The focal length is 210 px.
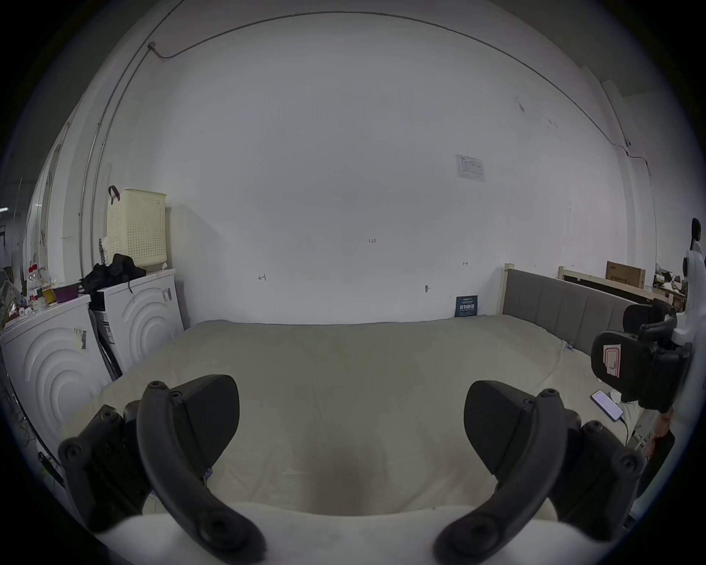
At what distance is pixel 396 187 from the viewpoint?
1103 millimetres

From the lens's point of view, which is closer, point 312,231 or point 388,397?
point 388,397

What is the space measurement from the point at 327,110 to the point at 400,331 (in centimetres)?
136.0

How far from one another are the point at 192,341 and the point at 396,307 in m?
1.154

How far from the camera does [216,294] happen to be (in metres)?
1.145

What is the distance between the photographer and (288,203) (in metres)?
1.081

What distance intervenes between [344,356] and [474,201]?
1.219m

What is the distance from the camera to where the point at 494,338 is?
864mm

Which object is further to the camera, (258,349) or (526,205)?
(526,205)

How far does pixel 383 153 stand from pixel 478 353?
1154mm

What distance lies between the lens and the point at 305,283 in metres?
1.172

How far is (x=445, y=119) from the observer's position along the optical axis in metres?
1.021

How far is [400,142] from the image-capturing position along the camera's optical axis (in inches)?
41.28

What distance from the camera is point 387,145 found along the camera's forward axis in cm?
104.8

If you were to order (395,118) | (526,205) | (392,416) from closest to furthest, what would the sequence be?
(392,416) < (395,118) < (526,205)

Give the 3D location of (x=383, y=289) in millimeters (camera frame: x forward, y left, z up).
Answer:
(1208, -172, -33)

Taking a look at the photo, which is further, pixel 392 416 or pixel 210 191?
pixel 210 191

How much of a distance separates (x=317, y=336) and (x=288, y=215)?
2.208ft

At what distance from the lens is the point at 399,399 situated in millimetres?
546

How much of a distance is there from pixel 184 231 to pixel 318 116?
1.124 m

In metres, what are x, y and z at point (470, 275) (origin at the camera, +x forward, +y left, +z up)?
(1.235, -0.769, 0.052)

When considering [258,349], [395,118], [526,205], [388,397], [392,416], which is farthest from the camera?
[526,205]

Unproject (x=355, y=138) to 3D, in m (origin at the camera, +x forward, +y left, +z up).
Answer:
(1.029, -0.012, 0.843)
